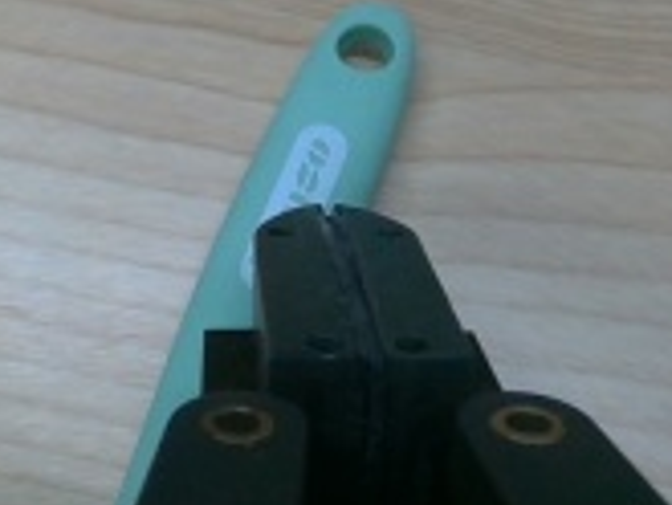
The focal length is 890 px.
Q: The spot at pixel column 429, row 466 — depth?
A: 0.079 m
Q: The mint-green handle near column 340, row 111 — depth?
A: 0.102 m
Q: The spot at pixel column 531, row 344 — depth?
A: 0.121 m
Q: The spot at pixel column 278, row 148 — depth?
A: 0.101 m
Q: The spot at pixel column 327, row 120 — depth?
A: 0.102 m
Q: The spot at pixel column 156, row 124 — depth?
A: 0.129 m
